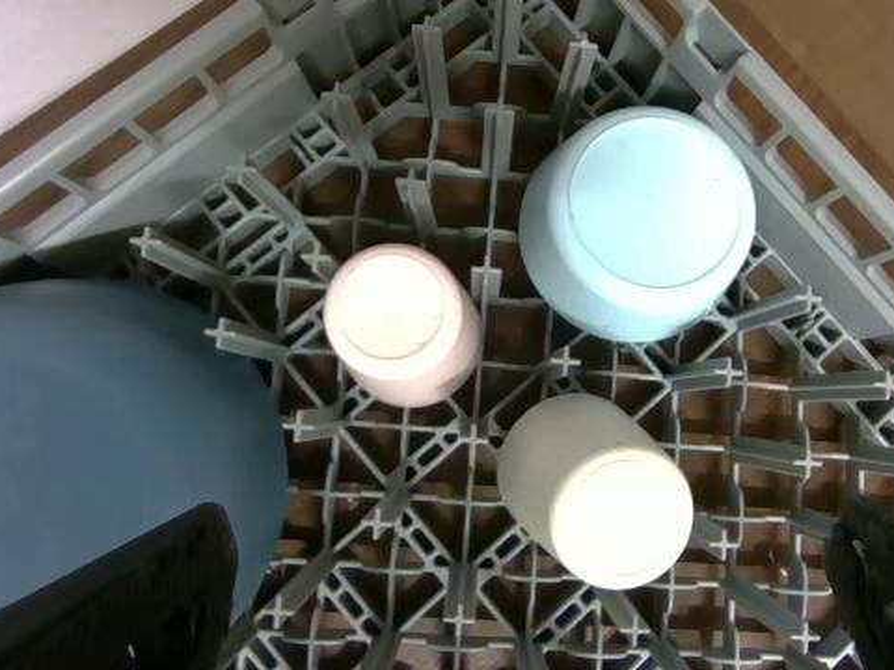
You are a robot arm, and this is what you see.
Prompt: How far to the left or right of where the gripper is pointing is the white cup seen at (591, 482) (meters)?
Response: Right: 0.025 metres.

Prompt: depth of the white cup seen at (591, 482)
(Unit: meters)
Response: 0.227 metres.

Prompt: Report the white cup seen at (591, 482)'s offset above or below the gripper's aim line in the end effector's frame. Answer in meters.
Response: Down: 0.074 metres.

